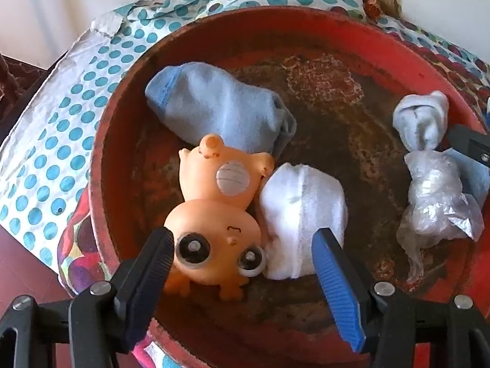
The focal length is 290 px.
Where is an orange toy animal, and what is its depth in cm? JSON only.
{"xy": [217, 237], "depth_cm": 12.5}
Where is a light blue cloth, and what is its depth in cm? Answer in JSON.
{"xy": [196, 99], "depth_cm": 17.7}
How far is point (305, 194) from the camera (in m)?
0.14
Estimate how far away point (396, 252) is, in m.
0.17
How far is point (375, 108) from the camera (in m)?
0.24
